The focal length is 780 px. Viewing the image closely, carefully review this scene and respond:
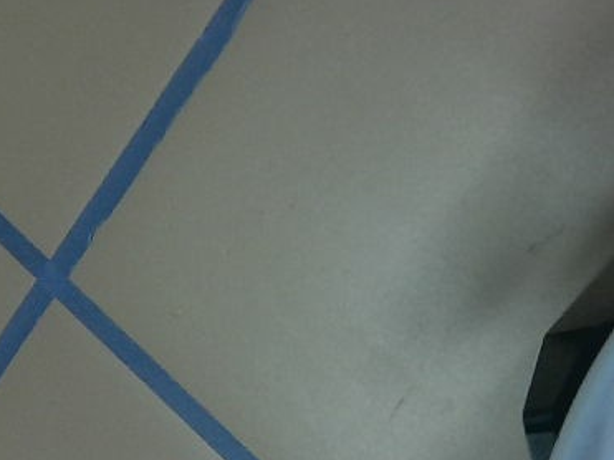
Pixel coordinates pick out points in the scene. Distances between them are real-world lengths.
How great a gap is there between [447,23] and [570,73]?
41 mm

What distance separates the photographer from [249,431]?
290mm

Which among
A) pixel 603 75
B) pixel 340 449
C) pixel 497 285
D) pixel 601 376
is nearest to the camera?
pixel 601 376

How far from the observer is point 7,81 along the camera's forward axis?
1.000 ft

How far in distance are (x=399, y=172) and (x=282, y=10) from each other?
0.218ft

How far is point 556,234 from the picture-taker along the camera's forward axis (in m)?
0.239

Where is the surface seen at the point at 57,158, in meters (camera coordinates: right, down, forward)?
(-0.093, -0.027, 0.302)

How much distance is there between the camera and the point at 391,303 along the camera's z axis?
0.263 m

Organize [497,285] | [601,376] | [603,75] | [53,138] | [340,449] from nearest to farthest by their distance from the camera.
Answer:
[601,376], [603,75], [497,285], [340,449], [53,138]

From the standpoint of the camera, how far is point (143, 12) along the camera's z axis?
0.916ft

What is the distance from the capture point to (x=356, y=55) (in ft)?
0.832

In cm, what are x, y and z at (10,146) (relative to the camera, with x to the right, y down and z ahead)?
(-11.2, -3.2, 30.9)

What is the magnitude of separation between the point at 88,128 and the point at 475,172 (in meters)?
0.144

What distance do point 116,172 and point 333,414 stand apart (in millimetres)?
119

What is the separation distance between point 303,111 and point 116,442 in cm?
15.0

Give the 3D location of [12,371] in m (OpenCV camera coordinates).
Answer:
(-0.117, 0.057, 0.323)

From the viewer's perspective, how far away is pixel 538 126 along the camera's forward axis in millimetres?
236

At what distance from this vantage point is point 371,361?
269 mm

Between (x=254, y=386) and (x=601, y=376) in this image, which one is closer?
(x=601, y=376)

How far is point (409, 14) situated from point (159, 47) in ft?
0.296

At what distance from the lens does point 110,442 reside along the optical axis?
31.1cm

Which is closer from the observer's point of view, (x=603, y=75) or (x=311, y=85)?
(x=603, y=75)

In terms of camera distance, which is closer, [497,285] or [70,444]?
[497,285]
